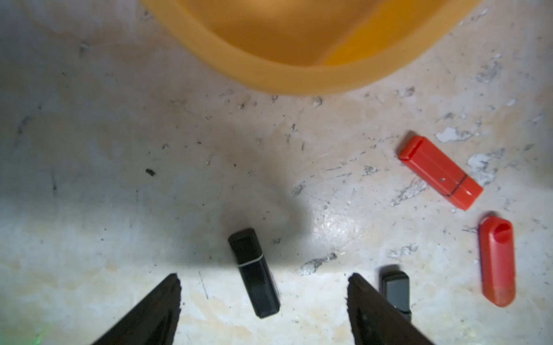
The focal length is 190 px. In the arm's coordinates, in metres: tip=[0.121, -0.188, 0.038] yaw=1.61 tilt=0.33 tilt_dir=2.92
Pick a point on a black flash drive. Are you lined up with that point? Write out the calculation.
Black flash drive: pixel (242, 240)
Spot straight below the gripper: (265, 249)
Offset right in the picture ≈ -0.014 m
Offset up in the picture ≈ 0.008 m
Picture right, in the arm's axes = (cos(yaw), sin(yaw)) = (cos(1.61), sin(1.61)) = (-0.039, 0.999)
Picture up, in the arm's axes = (-sin(yaw), cos(yaw)) = (-0.999, -0.039)
Move = offset right × picture right + offset up × picture up = -0.014 × (-0.039, 0.999) + 0.008 × (-0.999, -0.039) = (-0.007, -0.014) m
Target = tip + move = (0.121, -0.188) + (-0.007, -0.014) = (0.114, -0.202) m
Distance to move = √((-0.007)² + (-0.014)²) = 0.016 m
Lined up (within 0.02 m)? 0.016 < 0.02, so yes
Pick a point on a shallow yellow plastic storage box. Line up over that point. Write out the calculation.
Shallow yellow plastic storage box: pixel (290, 47)
Spot straight below the gripper: (265, 249)
Offset right in the picture ≈ 0.014 m
Offset up in the picture ≈ 0.112 m
Picture right, in the arm's axes = (cos(yaw), sin(yaw)) = (cos(1.61), sin(1.61)) = (-0.039, 0.999)
Picture up, in the arm's axes = (-sin(yaw), cos(yaw)) = (-0.999, -0.039)
Move = offset right × picture right + offset up × picture up = 0.014 × (-0.039, 0.999) + 0.112 × (-0.999, -0.039) = (-0.112, 0.010) m
Target = tip + move = (0.121, -0.188) + (-0.112, 0.010) = (0.009, -0.178) m
Distance to move = √((-0.112)² + 0.010²) = 0.112 m
Lined up before moving (within 0.02 m)? 0.112 ≥ 0.02, so no
